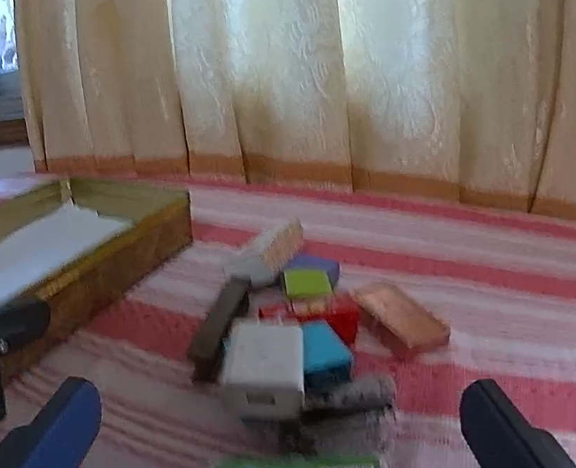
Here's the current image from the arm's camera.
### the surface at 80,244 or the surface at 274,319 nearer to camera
The surface at 274,319

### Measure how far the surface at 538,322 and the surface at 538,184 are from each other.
About 305 mm

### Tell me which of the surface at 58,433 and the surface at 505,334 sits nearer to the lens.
The surface at 58,433

